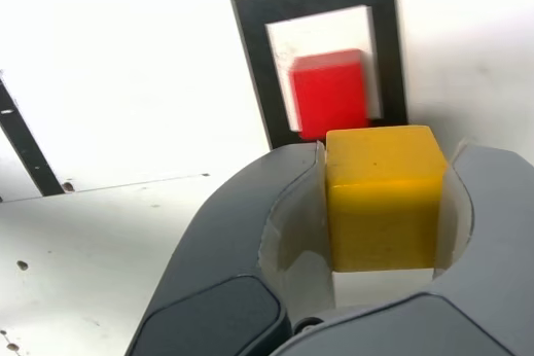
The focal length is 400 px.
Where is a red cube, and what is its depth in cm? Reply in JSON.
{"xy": [328, 81], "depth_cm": 22.1}
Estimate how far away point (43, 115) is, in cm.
28.2
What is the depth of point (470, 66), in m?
0.25
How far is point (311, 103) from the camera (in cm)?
22.8
